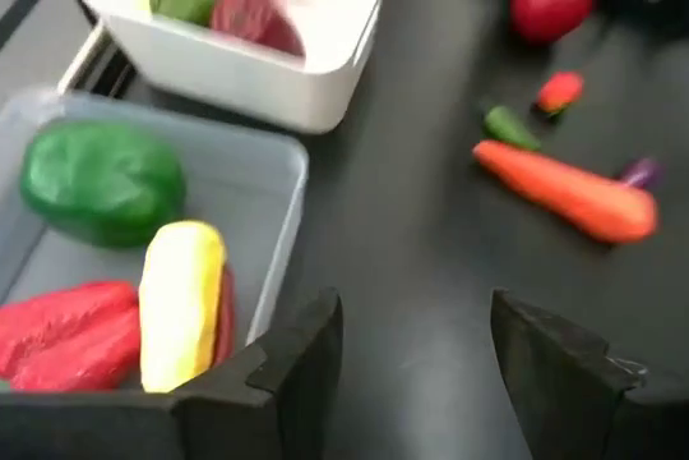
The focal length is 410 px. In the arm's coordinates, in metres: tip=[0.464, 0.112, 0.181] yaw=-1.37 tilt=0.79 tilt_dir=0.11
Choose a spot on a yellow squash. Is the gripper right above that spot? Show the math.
Yellow squash: at (186, 256)
Spot straight below the gripper: (371, 379)
Error right in the image ≈ -0.106 m
Error up in the image ≈ 0.054 m
Image right, in the arm's axes = (cos(yaw), sin(yaw)) = (cos(-1.37), sin(-1.37)) = (0.199, -0.980)
Image up, in the arm's axes = (-sin(yaw), cos(yaw)) = (0.980, 0.199)
Move = error right × image right + error up × image up = -0.106 × (0.199, -0.980) + 0.054 × (0.980, 0.199) = (0.032, 0.115) m
Goal = tip + move = (0.464, 0.112) + (0.032, 0.115) = (0.496, 0.227) m
Distance to move = √(0.032² + 0.115²) = 0.119 m
Lined up (within 0.02 m)? 0.119 ≥ 0.02, so no
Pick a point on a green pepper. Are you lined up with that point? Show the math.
Green pepper: at (101, 173)
Spot straight below the gripper: (371, 379)
Error right in the image ≈ -0.165 m
Error up in the image ≈ 0.104 m
Image right, in the arm's axes = (cos(yaw), sin(yaw)) = (cos(-1.37), sin(-1.37)) = (0.199, -0.980)
Image up, in the arm's axes = (-sin(yaw), cos(yaw)) = (0.980, 0.199)
Move = error right × image right + error up × image up = -0.165 × (0.199, -0.980) + 0.104 × (0.980, 0.199) = (0.069, 0.182) m
Goal = tip + move = (0.464, 0.112) + (0.069, 0.182) = (0.533, 0.294) m
Distance to move = √(0.069² + 0.182²) = 0.195 m
Lined up (within 0.02 m)? 0.195 ≥ 0.02, so no
